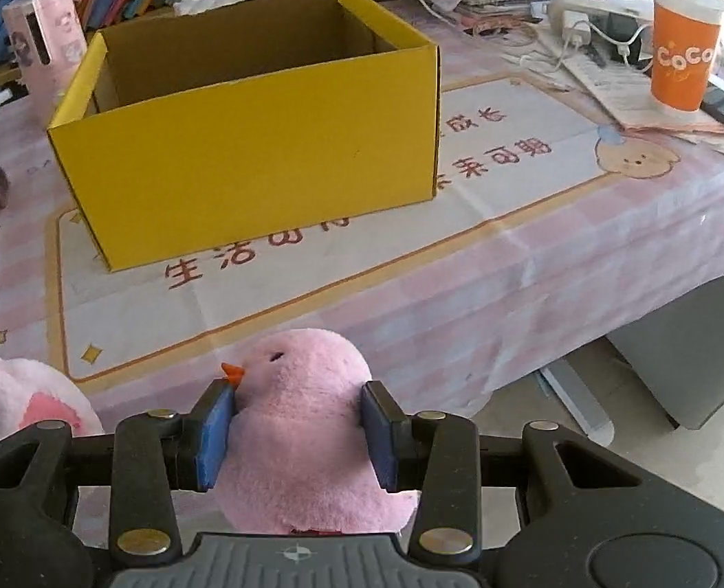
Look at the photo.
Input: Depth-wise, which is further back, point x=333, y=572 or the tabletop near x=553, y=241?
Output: The tabletop near x=553, y=241
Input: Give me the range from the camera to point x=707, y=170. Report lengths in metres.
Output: 0.40 m
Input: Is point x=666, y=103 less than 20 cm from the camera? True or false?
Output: False
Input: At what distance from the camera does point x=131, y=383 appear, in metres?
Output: 0.27 m
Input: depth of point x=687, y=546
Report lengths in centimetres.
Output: 5 cm
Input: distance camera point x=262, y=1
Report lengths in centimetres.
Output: 41 cm
